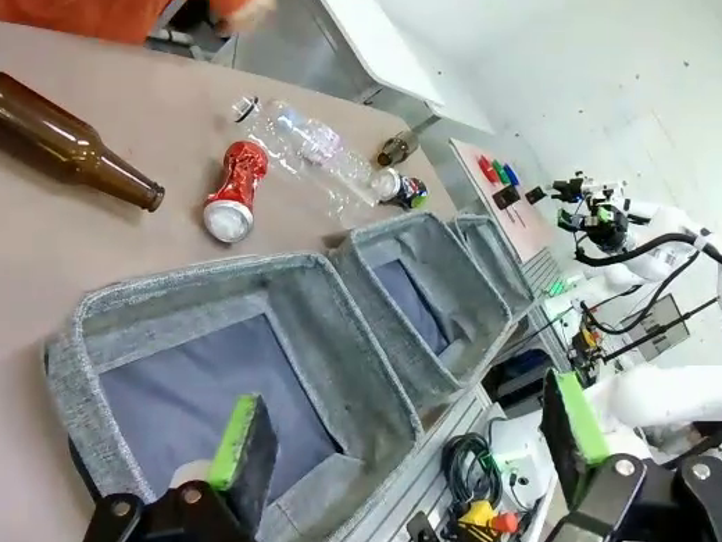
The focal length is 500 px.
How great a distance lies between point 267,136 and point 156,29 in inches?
71.13

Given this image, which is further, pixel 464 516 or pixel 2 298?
pixel 464 516

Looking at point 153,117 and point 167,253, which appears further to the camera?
point 153,117

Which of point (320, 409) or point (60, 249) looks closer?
point (60, 249)

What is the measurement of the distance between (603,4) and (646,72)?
0.54 m

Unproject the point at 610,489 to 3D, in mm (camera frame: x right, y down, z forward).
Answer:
(49, 44, 85)

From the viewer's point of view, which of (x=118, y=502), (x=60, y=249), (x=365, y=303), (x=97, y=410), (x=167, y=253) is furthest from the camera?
(x=365, y=303)

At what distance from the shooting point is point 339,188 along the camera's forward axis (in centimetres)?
77.9

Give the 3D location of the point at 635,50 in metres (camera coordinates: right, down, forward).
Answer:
(1.766, -1.430, 2.705)

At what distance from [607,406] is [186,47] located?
7.577ft

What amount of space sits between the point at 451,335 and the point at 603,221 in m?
0.48

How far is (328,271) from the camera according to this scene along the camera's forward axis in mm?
495

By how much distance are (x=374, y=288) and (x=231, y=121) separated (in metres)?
0.30

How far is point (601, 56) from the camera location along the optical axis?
283.1cm

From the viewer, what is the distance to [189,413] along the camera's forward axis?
0.38 metres

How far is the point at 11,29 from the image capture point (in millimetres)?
386

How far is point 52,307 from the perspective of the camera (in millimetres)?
328

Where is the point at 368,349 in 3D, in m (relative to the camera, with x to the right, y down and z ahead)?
(0.007, 0.077, 0.489)

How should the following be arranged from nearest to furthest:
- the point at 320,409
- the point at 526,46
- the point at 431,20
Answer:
1. the point at 320,409
2. the point at 431,20
3. the point at 526,46

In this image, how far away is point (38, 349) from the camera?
304 mm

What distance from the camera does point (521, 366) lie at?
2414 millimetres

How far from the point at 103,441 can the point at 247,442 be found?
19.3 centimetres

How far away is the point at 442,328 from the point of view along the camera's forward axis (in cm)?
78.8
